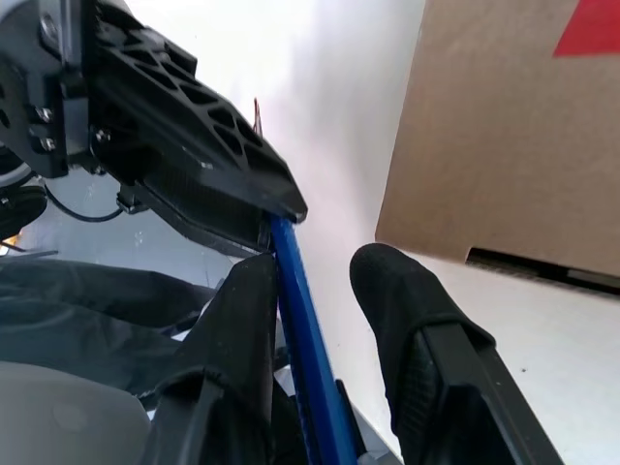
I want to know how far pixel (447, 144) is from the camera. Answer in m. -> 0.109 metres, roughly.
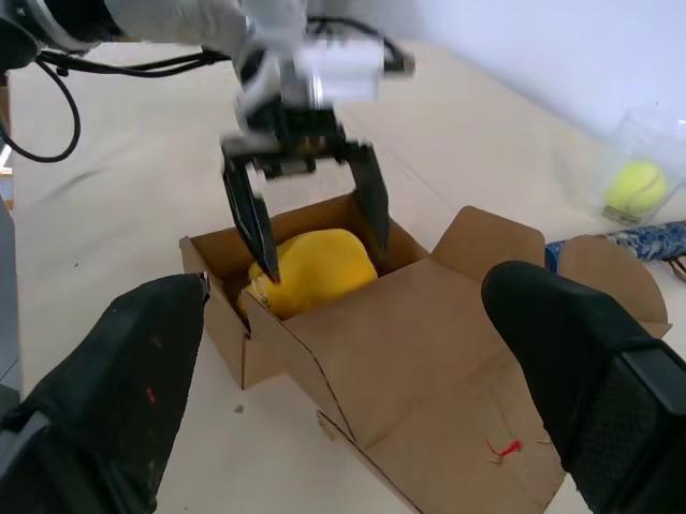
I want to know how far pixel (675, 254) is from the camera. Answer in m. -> 0.417 metres, roughly.
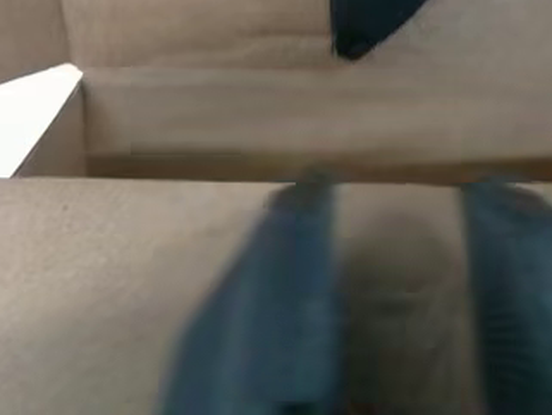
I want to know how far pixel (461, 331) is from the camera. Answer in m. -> 0.091 metres, roughly.
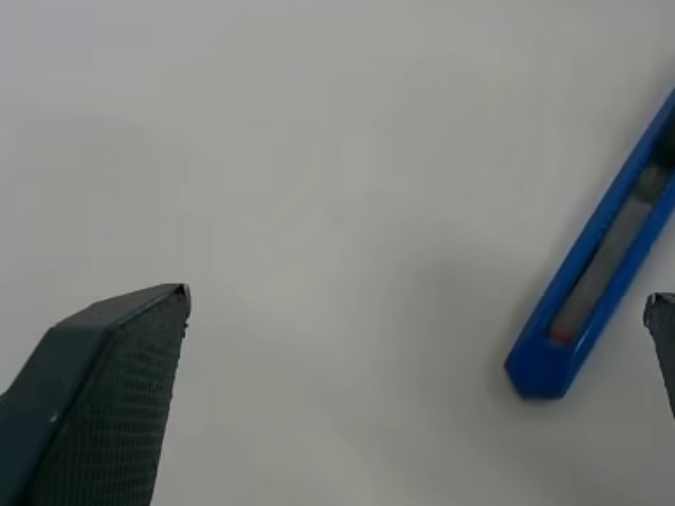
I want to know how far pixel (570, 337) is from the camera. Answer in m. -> 0.145 metres, roughly.
